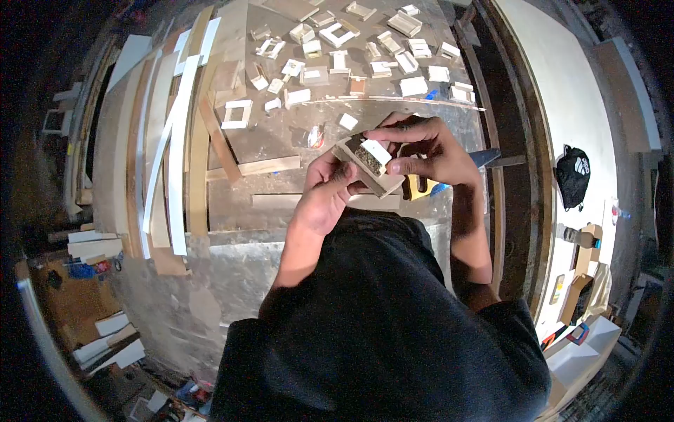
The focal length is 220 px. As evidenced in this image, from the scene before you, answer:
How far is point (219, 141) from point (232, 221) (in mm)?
279

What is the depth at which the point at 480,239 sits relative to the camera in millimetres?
287

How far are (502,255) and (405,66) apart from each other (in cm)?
129.7

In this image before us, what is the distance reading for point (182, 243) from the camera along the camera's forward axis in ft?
2.175

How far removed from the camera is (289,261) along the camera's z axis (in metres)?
0.319

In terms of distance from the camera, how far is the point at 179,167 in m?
0.620

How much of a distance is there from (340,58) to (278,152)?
0.385 metres

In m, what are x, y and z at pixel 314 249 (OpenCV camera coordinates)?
(-0.041, 0.061, 0.329)

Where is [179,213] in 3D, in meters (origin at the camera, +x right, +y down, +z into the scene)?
(-0.603, 0.012, 0.644)

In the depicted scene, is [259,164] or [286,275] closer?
[286,275]

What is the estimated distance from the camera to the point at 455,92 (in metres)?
0.573

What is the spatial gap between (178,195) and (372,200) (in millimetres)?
689

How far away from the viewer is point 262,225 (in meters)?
0.684

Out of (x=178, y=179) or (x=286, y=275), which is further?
(x=178, y=179)

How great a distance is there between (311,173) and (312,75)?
50.5 centimetres

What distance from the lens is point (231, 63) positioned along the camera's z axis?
2.048 feet

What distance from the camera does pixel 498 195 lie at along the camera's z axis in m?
1.107

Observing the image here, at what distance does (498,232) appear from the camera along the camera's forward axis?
1.131m

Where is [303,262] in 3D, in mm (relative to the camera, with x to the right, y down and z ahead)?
(-60, 82, 327)

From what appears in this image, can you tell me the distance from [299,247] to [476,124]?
27.49 inches
